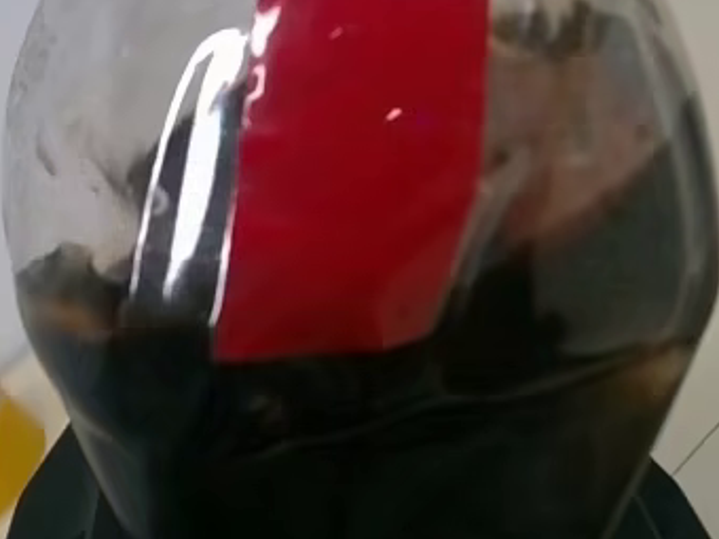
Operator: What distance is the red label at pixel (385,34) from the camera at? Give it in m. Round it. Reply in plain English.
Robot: Looking through the camera, the red label at pixel (385,34) is about 0.07 metres away.
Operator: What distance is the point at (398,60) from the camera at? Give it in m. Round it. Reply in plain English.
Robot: Looking through the camera, the point at (398,60) is about 0.07 metres away.
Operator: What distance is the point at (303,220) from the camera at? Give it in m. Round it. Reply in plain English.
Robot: Looking through the camera, the point at (303,220) is about 0.07 metres away.
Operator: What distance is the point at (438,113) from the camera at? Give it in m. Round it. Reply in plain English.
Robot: Looking through the camera, the point at (438,113) is about 0.07 metres away.
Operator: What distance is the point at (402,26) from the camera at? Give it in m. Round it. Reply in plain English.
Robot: Looking through the camera, the point at (402,26) is about 0.07 metres away.
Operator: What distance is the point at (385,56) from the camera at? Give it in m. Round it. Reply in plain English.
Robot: Looking through the camera, the point at (385,56) is about 0.07 metres away.
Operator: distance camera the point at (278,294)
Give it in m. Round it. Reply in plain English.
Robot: The point at (278,294) is at a depth of 0.07 metres.
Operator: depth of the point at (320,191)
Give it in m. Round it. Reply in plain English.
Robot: The distance from the camera to the point at (320,191) is 0.07 metres.
